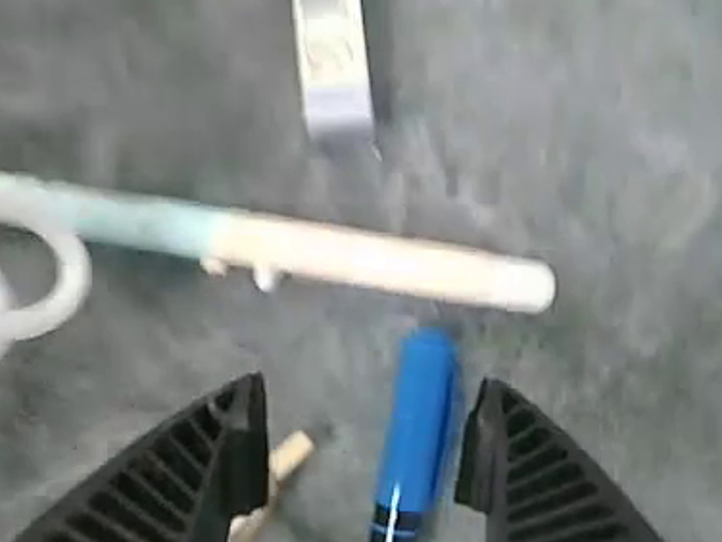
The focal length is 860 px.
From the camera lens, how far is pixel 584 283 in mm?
207

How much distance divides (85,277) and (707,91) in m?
0.157

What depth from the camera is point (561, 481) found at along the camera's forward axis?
0.368 ft

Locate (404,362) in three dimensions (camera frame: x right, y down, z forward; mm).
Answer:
(10, 21, 199)

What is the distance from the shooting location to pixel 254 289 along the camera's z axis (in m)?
0.208

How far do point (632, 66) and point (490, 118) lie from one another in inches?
1.45

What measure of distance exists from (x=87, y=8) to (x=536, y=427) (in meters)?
0.161

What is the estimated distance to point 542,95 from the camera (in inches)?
8.35

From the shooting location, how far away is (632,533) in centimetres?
9.9

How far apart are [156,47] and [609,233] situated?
0.120 m

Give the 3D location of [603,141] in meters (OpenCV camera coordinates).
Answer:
(0.059, -0.031, 0.211)

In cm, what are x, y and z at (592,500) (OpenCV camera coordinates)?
(2.8, 2.8, 10.5)

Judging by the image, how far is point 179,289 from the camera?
208mm

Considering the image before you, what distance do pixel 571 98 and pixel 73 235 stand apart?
0.124 meters

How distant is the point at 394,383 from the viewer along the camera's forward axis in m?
0.204

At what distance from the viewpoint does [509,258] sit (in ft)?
0.669

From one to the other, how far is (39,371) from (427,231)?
99 mm

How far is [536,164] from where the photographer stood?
0.689ft
